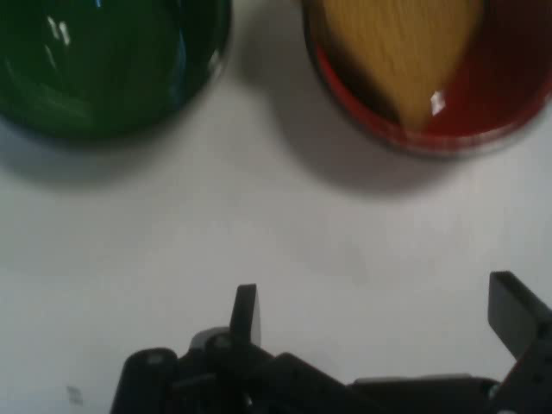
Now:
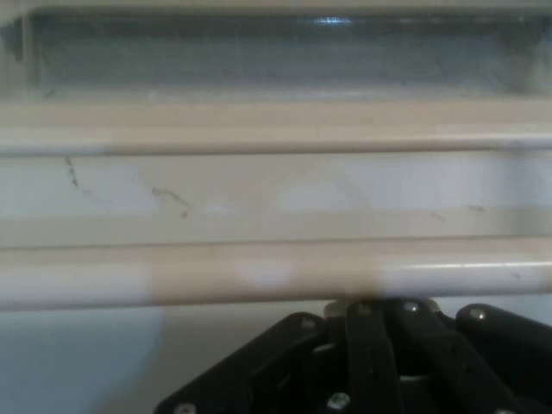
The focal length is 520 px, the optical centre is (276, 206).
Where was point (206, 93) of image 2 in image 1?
out of view
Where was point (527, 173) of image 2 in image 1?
out of view
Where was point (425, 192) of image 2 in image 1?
out of view
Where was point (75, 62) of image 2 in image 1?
out of view
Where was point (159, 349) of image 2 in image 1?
out of view
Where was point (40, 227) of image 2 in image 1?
out of view
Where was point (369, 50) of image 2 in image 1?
out of view
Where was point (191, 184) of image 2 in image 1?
out of view
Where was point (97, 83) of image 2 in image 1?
out of view
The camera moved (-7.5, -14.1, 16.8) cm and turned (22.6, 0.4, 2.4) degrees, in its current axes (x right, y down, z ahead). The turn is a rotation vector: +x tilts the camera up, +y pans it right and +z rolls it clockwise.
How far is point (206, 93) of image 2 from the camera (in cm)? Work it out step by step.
In image 1: out of view, so can't triangulate
Estimated depth ~ 36.2 cm
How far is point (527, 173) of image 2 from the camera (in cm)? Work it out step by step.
In image 1: out of view, so can't triangulate
Estimated depth ~ 33.5 cm
